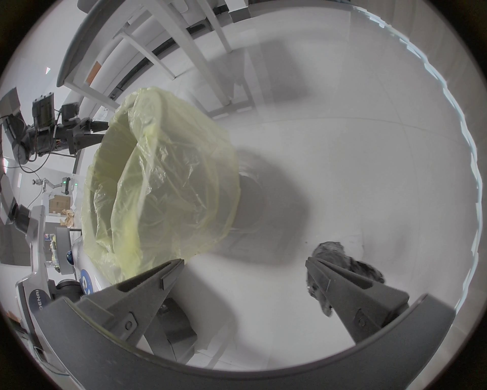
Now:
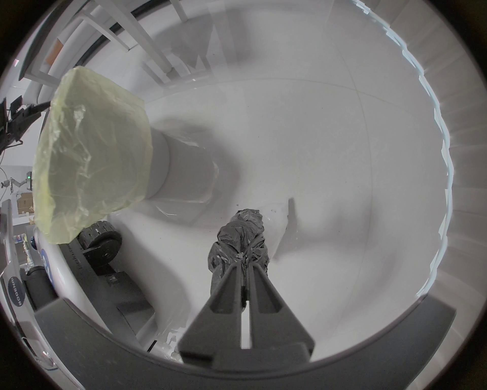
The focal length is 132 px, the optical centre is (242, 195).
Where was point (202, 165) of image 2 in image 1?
[271, 202]
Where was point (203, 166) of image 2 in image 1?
[272, 203]
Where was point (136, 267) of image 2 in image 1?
[183, 295]
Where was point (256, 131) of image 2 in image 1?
[322, 169]
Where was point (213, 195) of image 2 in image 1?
[282, 232]
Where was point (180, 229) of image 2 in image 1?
[243, 263]
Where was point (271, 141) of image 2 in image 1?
[335, 179]
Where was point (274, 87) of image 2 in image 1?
[332, 125]
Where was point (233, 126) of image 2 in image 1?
[300, 165]
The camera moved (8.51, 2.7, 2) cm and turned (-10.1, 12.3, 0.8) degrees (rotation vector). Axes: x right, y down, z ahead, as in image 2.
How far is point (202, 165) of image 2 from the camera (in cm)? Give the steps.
In image 1: (271, 202)
Lens distortion: small
Without the rotation = (271, 202) rotated by (10.1, -12.3, -0.8) degrees = (242, 178)
Parallax in x = 242 - 202 = 40 px
Pixels from centre = 242 - 242 = 0 px
Depth = (focal length * move right - pixels from centre * move ahead) / parallax = (132 * 8.51 - 0 * 2) / 40 = (1123.32 - 0) / 40 = 1123.32 / 40 = 28.1 cm
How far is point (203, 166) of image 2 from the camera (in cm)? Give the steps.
In image 1: (272, 203)
Lens distortion: small
Without the rotation = (272, 203) rotated by (10.1, -12.3, -0.8) degrees = (243, 179)
Parallax in x = 243 - 203 = 40 px
Pixels from centre = 243 - 242 = 1 px
Depth = (focal length * move right - pixels from centre * move ahead) / parallax = (132 * 8.51 - 1 * 2) / 40 = (1123.32 - 2) / 40 = 1121.32 / 40 = 28.0 cm
